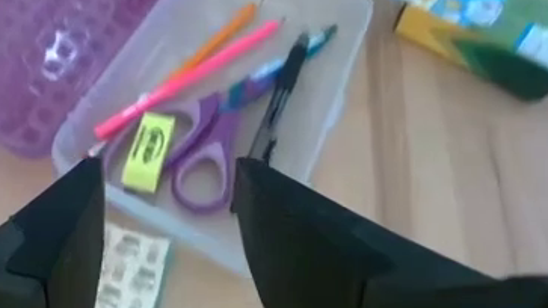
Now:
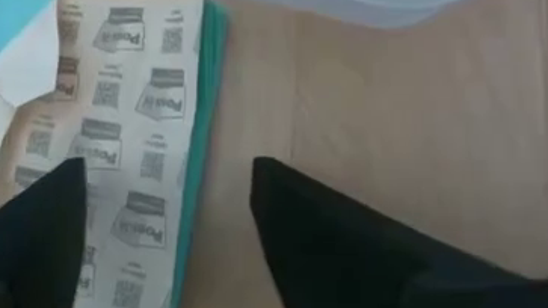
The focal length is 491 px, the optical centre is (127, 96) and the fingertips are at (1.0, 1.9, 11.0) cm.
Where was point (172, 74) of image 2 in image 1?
[150, 272]
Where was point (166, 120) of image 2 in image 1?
[143, 293]
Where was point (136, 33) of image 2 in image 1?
[135, 250]
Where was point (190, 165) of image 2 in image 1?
out of view
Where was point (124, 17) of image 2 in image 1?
[130, 241]
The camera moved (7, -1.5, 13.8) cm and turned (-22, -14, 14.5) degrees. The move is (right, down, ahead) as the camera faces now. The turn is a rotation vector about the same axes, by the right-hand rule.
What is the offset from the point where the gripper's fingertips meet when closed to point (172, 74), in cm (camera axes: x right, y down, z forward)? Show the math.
In image 1: (150, 272)
Lens distortion: small
With the camera's turn undone = (150, 272) rotated by (22, 14, -14.5) degrees = (290, 55)
Disparity in x = 290 − 172 = 118 px
Pixels from centre = 290 − 127 = 163 px
Depth = (focal length × move right − pixels from centre × move ahead) / disparity = (491 × 7 − 163 × 13.8) / 118 = (3437 − 2249.4) / 118 = 1187.6 / 118 = 10.1 cm
Right of the camera = (x − centre x) × depth / focal length = (172 − 127) × 10.1 / 491 = 0.9 cm
Down from the camera = (y − centre y) × depth / focal length = (74 − 96) × 10.1 / 491 = -0.5 cm
From the fingertips = (right, down, depth) − fingertips = (0.9, -0.5, 10.1) − (1.0, 1.9, 11.0) = (-0.1, -2.4, -0.9) cm
Is that point where the fingertips would close? no
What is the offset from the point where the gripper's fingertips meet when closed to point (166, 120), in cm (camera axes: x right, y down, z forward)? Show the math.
In image 1: (143, 293)
Lens distortion: small
With the camera's turn undone = (143, 293) rotated by (22, 14, -14.5) degrees = (286, 75)
Disparity in x = 286 − 166 = 120 px
Pixels from centre = 286 − 127 = 159 px
Depth = (focal length × move right − pixels from centre × move ahead) / disparity = (491 × 7 − 159 × 13.8) / 120 = (3437 − 2194.2) / 120 = 1242.8 / 120 = 10.4 cm
Right of the camera = (x − centre x) × depth / focal length = (166 − 127) × 10.4 / 491 = 0.8 cm
Down from the camera = (y − centre y) × depth / focal length = (120 − 96) × 10.4 / 491 = 0.5 cm
From the fingertips = (right, down, depth) − fingertips = (0.8, 0.5, 10.4) − (1.0, 1.9, 11.0) = (-0.2, -1.4, -0.6) cm
Is that point where the fingertips would close? maybe
